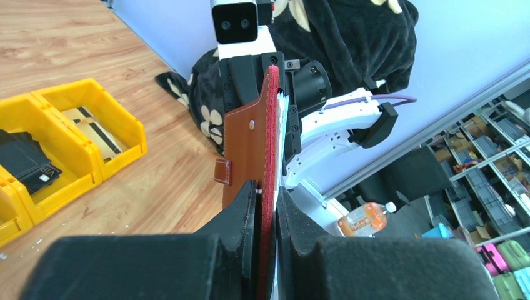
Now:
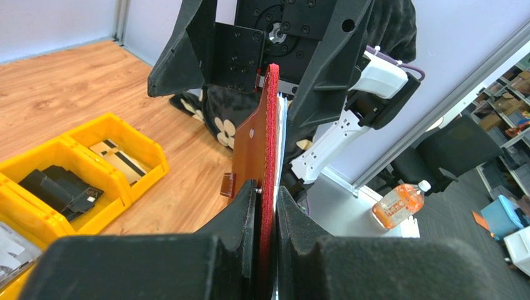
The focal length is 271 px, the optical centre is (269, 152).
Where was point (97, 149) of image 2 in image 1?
[70, 115]
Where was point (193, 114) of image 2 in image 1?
[178, 97]
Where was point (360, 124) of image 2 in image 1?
[350, 139]
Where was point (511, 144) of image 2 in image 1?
[456, 178]
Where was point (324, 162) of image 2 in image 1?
[308, 171]
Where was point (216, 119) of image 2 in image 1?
[203, 107]
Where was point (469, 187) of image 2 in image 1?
[416, 212]
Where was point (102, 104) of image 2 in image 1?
[81, 66]
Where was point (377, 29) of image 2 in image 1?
[381, 52]
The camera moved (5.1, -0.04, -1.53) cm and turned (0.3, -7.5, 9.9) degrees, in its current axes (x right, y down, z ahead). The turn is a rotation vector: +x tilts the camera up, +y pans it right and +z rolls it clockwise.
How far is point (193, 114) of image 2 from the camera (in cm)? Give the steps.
Match in image 1: (178, 97)
Lens distortion: small
With the camera's turn undone = (178, 97) rotated by (-0.3, 7.5, -9.9) degrees = (208, 113)
Disparity in x = 208 − 193 = 15 px
Pixels from centre = 208 − 269 = -61 px
Depth = (focal length × move right − pixels from centre × move ahead) ÷ disparity = (271 × 5.1 − (-61) × (-1.53)) ÷ 15 = (1382.1 − 93.33) ÷ 15 = 1288.77 ÷ 15 = 85.9 cm
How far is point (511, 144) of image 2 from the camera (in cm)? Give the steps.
Match in image 1: (456, 178)
Lens distortion: small
With the camera's turn undone = (456, 178) rotated by (-0.3, 7.5, -9.9) degrees = (516, 143)
Disparity in x = 516 − 511 = 5 px, too small to triangulate
Depth by eye ≈ 416.7 cm
